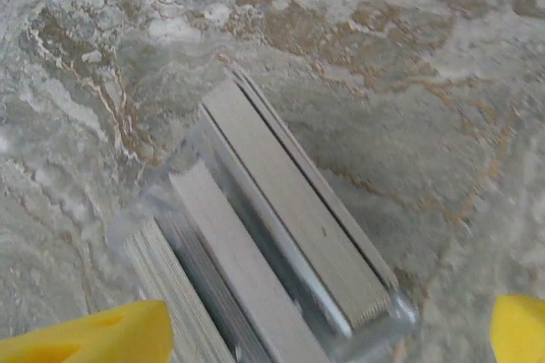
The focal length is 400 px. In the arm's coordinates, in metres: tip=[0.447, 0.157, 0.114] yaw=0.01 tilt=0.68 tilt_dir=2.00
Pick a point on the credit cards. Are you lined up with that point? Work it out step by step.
Credit cards: pixel (290, 227)
Spot straight below the gripper: (349, 304)
Error right in the picture ≈ -0.017 m
Error up in the picture ≈ 0.022 m
Picture right, in the arm's axes = (cos(yaw), sin(yaw)) = (cos(0.01), sin(0.01)) = (1.000, 0.010)
Picture up, in the arm's axes = (-sin(yaw), cos(yaw)) = (-0.010, 1.000)
Move = error right · picture right + error up · picture up = -0.017 · (1.000, 0.010) + 0.022 · (-0.010, 1.000) = (-0.017, 0.022) m
Goal = tip + move = (0.447, 0.157) + (-0.017, 0.022) = (0.430, 0.179) m
Distance to move = √((-0.017)² + 0.022²) = 0.028 m
Lined up (within 0.02 m)? 0.028 ≥ 0.02, so no
